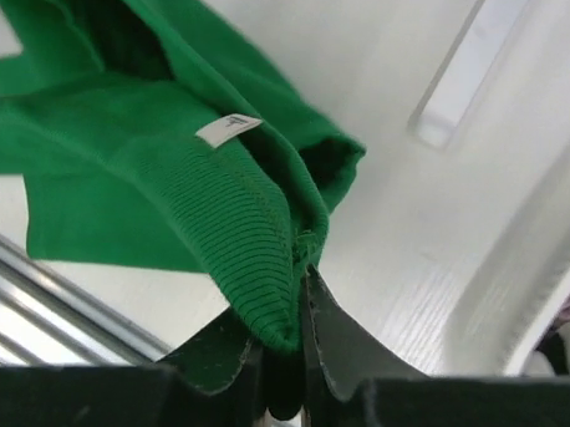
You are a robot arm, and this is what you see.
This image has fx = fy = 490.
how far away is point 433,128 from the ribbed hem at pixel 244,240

I get 0.298 m.

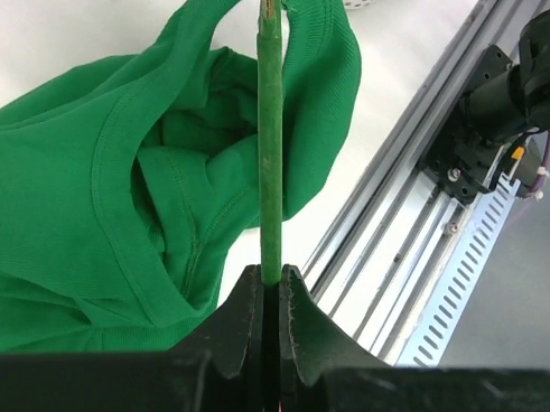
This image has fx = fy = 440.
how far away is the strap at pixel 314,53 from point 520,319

I get 0.362 m.

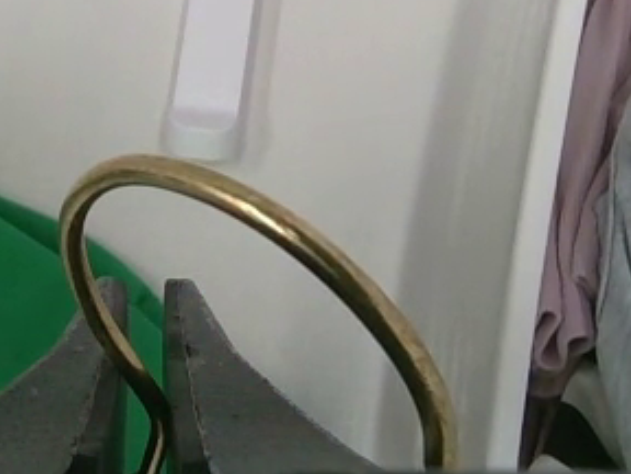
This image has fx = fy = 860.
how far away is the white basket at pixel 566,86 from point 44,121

I get 0.218 m.

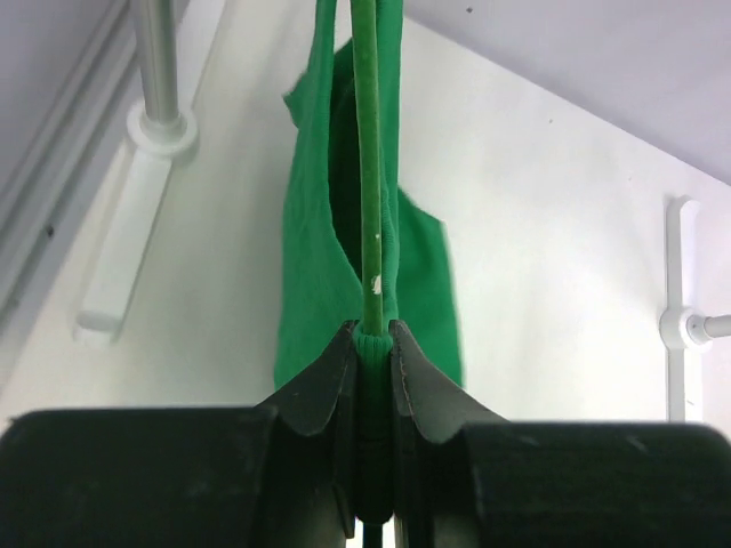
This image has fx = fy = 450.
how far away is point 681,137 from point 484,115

I get 0.311 m.

